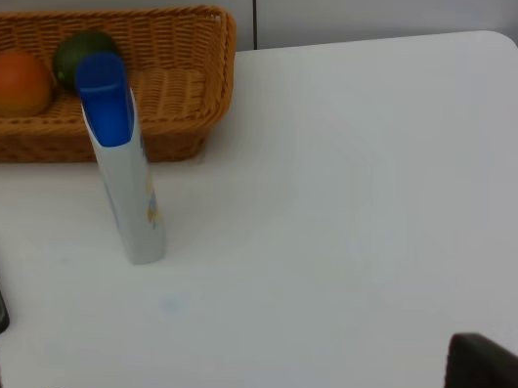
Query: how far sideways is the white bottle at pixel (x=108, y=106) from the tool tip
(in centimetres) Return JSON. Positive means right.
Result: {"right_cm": -5.4}
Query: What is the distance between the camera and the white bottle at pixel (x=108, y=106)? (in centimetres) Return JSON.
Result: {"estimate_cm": 35.8}
